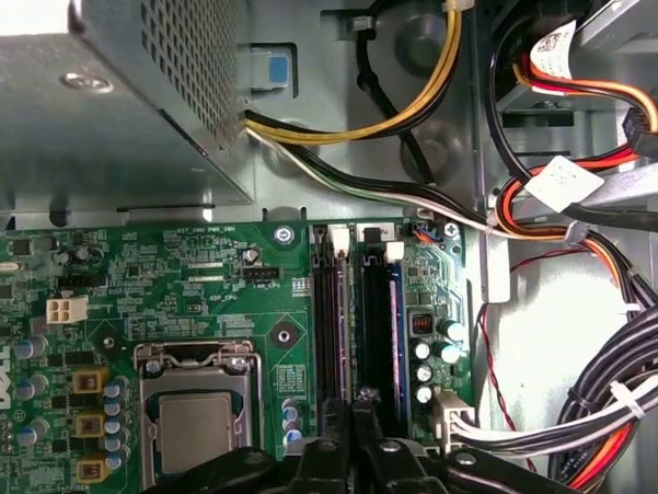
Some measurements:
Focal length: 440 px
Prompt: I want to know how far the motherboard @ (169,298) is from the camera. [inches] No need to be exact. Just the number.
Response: 7

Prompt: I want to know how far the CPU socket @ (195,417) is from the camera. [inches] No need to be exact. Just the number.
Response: 7

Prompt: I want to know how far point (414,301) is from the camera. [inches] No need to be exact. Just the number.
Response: 7

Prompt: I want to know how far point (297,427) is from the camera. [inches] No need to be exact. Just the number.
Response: 7

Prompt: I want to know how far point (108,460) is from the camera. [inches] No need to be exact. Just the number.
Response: 7

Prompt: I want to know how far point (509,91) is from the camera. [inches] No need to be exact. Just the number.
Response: 7

